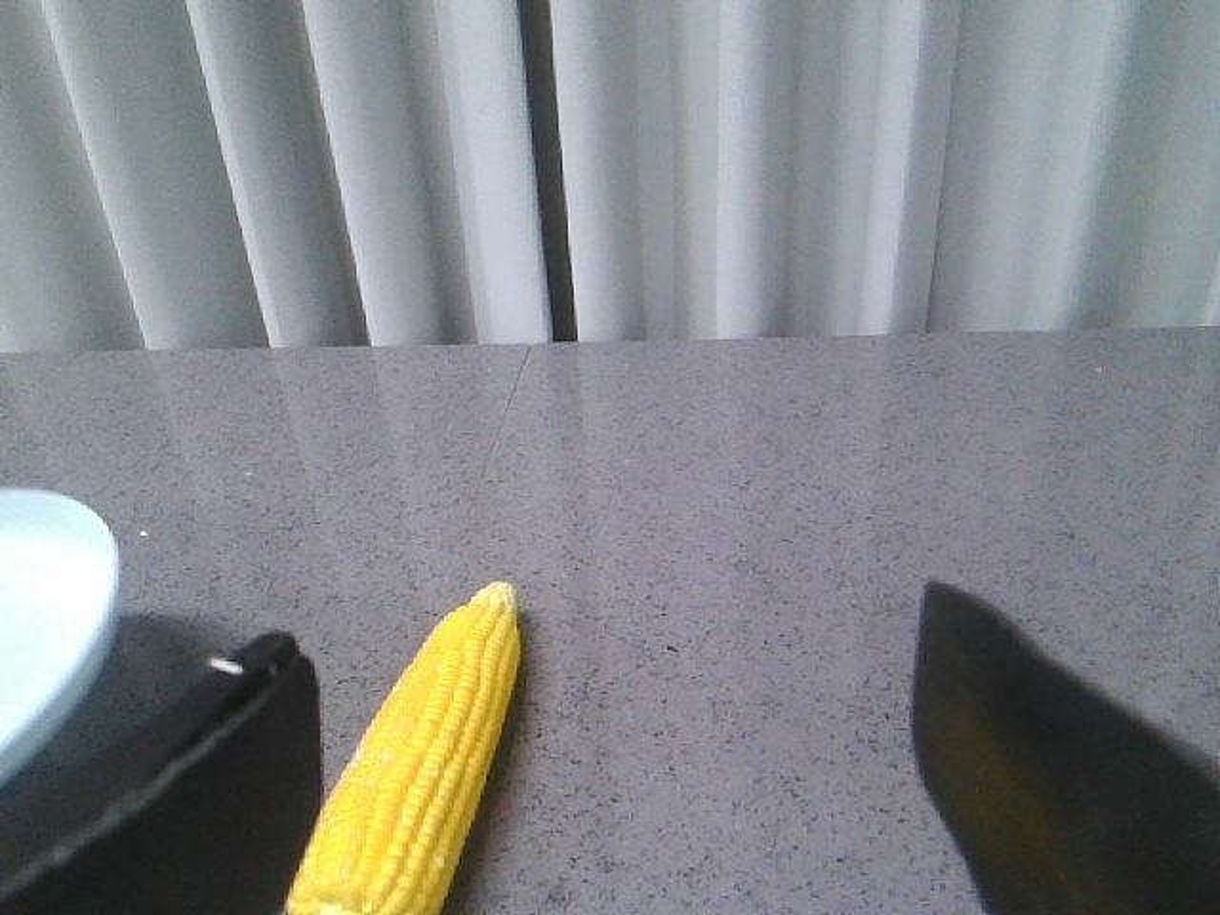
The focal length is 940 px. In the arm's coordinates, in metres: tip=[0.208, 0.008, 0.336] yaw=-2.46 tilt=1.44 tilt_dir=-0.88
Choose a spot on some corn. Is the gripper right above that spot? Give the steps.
Corn: at (395, 818)
Going straight down, the gripper lands: below the picture
Gap right in the picture ≈ -0.092 m
Gap up in the picture ≈ 0.133 m
Picture right, in the arm's axes = (cos(yaw), sin(yaw)) = (cos(-2.46), sin(-2.46)) = (-0.777, -0.630)
Picture up, in the arm's axes = (-sin(yaw), cos(yaw)) = (0.630, -0.777)
Move = gap right · picture right + gap up · picture up = -0.092 · (-0.777, -0.630) + 0.133 · (0.630, -0.777) = (0.155, -0.045) m
New position = tip + move = (0.208, 0.008) + (0.155, -0.045) = (0.363, -0.037) m
Length of the move = √(0.155² + (-0.045)²) = 0.161 m
Lined up (within 0.02 m)? 0.161 ≥ 0.02, so no
